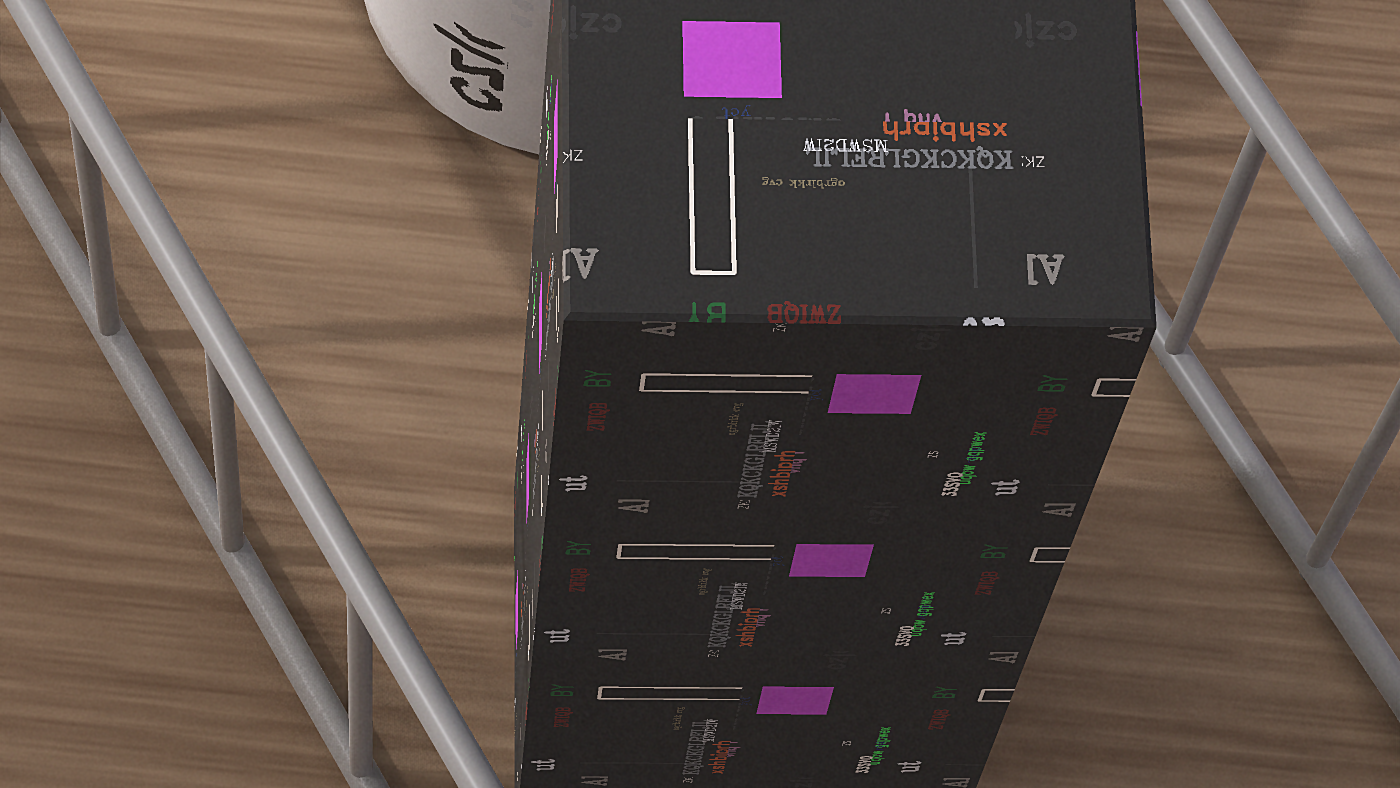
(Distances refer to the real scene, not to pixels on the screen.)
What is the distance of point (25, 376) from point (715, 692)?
0.161 metres

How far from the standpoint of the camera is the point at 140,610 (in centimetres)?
74.4

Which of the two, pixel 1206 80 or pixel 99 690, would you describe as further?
pixel 1206 80

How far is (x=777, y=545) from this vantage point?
0.608 meters

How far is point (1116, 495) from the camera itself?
0.765 metres

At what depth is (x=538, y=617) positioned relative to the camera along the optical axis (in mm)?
633

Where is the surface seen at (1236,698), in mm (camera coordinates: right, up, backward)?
(92, -52, -751)

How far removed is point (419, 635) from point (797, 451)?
182 mm

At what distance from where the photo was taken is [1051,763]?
0.744 metres

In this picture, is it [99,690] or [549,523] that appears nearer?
[549,523]

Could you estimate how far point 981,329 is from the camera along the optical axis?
1.782ft

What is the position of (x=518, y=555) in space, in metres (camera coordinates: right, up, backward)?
(-0.030, -0.027, -0.726)

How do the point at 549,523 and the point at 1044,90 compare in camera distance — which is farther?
the point at 549,523

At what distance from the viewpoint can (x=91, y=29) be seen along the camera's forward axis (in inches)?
31.04

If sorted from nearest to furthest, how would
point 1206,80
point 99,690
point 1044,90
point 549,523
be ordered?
1. point 1044,90
2. point 549,523
3. point 99,690
4. point 1206,80

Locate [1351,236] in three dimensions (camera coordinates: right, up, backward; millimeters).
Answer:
(101, 25, -681)

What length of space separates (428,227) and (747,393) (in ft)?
0.741

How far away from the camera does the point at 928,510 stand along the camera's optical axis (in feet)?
1.960

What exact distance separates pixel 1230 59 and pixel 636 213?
0.579ft

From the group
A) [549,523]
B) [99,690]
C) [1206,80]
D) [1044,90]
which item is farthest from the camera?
[1206,80]

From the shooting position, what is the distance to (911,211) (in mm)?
547

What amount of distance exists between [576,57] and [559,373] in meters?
0.040

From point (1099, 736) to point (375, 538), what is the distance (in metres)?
0.129
